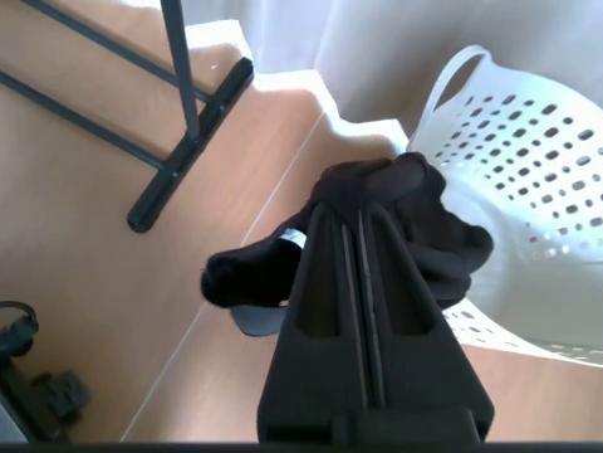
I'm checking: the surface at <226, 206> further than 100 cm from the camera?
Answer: No
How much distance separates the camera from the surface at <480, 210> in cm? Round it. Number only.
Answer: 83
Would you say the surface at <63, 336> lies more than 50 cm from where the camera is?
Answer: Yes
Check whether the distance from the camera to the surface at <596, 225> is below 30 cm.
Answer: No
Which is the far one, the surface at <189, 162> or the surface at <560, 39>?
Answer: surface at <189, 162>
